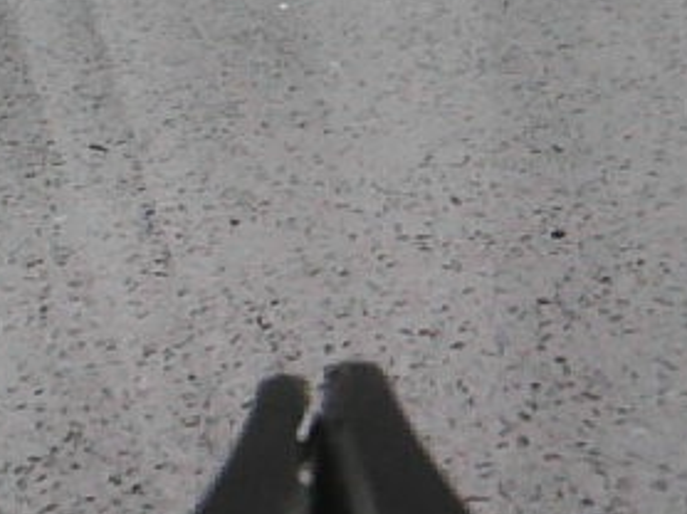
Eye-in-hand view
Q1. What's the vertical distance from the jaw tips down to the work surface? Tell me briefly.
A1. The fingertips are 78 millimetres off the work surface.

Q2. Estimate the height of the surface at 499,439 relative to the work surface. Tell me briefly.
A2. Measured up from the work surface, the surface at 499,439 is at 0 millimetres.

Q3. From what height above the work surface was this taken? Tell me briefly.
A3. The camera is 162 millimetres above the work surface.

